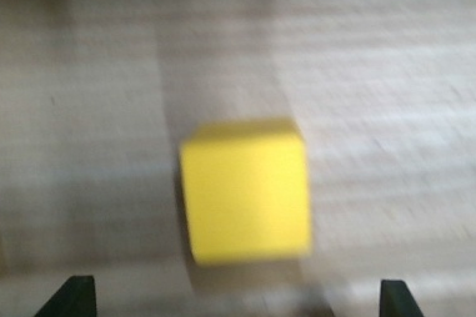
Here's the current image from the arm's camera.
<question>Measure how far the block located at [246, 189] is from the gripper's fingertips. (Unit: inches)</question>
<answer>Approximately 1.7 in.</answer>
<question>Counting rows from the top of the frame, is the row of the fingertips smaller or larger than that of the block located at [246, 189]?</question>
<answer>Larger.</answer>
